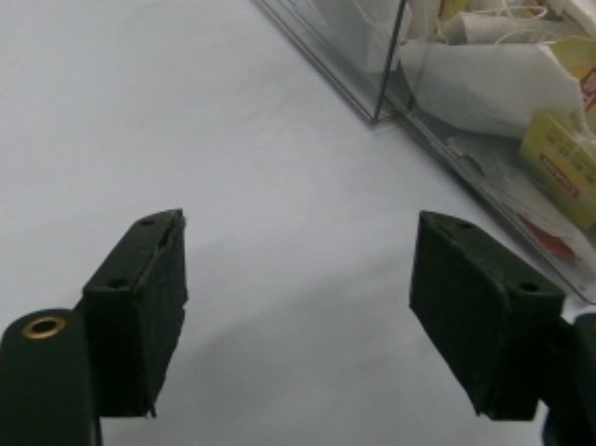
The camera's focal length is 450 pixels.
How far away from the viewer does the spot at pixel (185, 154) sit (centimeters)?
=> 15.8 centimeters or so.
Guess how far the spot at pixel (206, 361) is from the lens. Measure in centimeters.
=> The spot at pixel (206, 361) sits about 11.5 centimeters away.
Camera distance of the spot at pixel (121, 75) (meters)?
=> That's 0.183 meters.
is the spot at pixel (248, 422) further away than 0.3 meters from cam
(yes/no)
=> no
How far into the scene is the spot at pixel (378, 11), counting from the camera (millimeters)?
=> Maybe 150 millimeters.
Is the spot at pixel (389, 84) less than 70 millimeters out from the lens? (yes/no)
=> no
